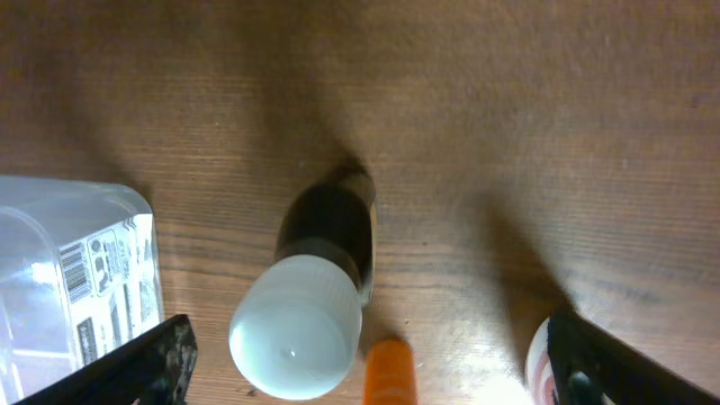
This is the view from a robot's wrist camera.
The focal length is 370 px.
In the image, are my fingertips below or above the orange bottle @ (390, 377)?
above
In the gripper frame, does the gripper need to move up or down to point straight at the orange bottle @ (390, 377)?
down
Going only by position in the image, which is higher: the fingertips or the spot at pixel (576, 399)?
the fingertips
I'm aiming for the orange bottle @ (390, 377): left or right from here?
right
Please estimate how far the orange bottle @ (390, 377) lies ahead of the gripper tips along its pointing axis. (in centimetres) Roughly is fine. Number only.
6
